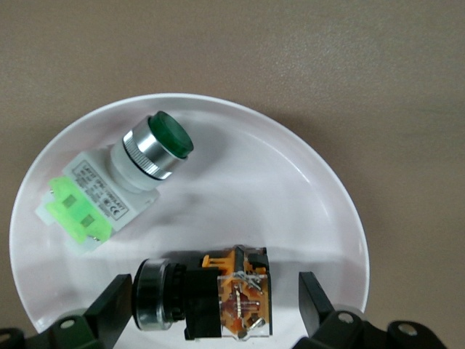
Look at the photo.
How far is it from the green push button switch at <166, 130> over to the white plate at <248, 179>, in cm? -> Approximately 4.8 cm
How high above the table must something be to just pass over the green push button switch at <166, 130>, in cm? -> Approximately 2.5 cm
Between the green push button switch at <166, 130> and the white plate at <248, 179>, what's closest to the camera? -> The green push button switch
